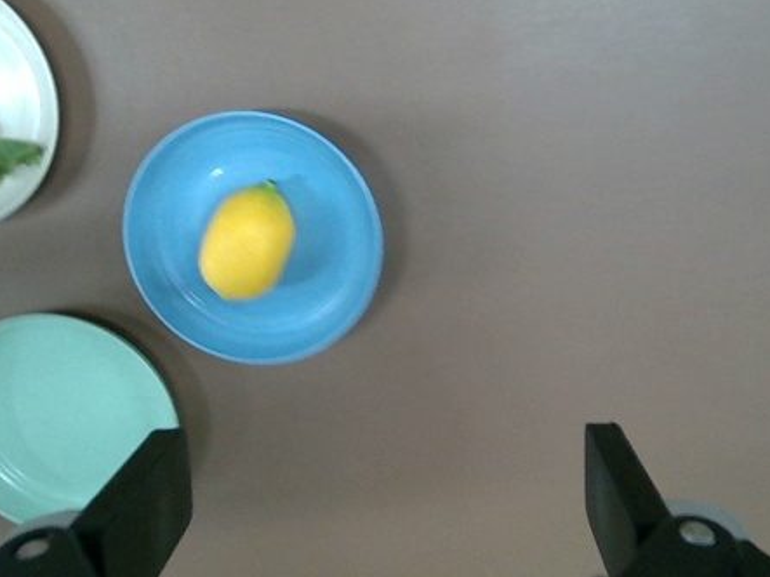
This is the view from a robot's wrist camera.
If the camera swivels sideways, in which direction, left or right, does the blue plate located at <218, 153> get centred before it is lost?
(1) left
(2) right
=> 1
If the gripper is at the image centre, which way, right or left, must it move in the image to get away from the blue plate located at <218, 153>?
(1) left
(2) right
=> 2
